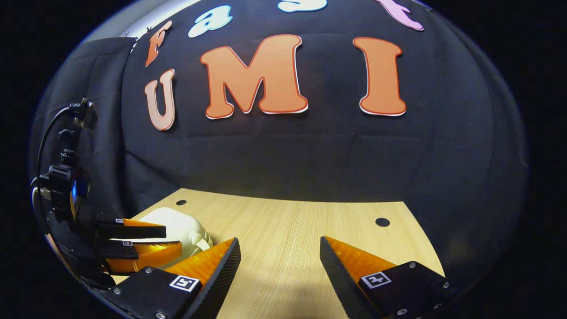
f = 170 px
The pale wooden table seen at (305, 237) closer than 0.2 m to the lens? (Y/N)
N
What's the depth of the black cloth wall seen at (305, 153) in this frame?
50.3 cm
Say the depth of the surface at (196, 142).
59.6 cm
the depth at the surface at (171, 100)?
53.4 cm
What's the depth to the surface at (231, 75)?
44.6 cm
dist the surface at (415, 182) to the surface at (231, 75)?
71.1 cm
